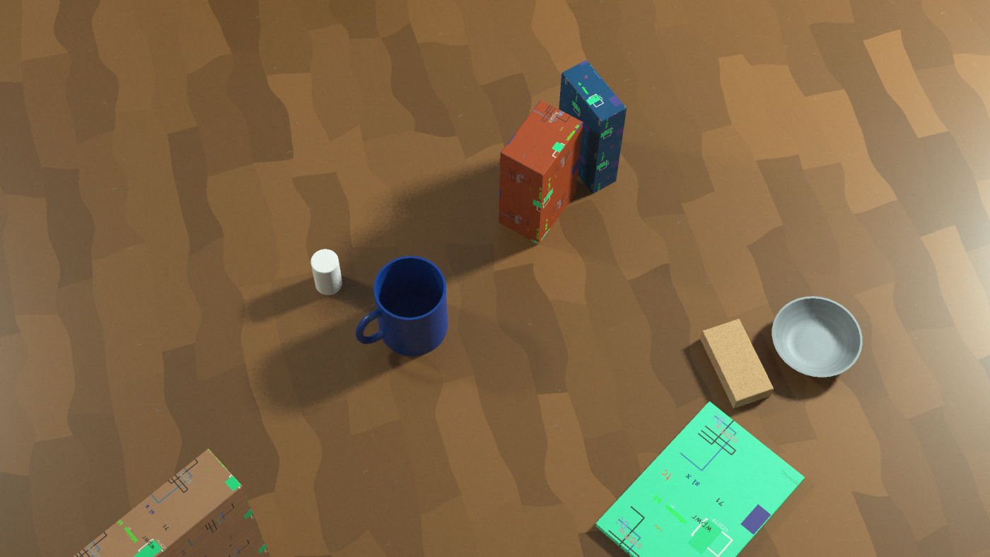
Find the real distance, not the image one, between the mug at (408, 298) and the box at (597, 124). I need it in feet. Return JSON. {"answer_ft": 1.1}
Between the spot at (956, 18) and the cylinder at (326, 272), how far is it, in feet? Return JSON. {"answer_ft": 3.3}
Give the depth of the spot at (269, 42) relative to the camera. I need it in feet. Return JSON. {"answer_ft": 7.1}
the depth at the cylinder at (326, 272), in feet? Return JSON. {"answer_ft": 6.3}
Let me know the depth of the box at (597, 124). I need it in feet. Return JSON. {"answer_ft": 6.3}
What distance is the spot at (956, 18) from the camera at, in feet? Return JSON. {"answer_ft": 7.2}
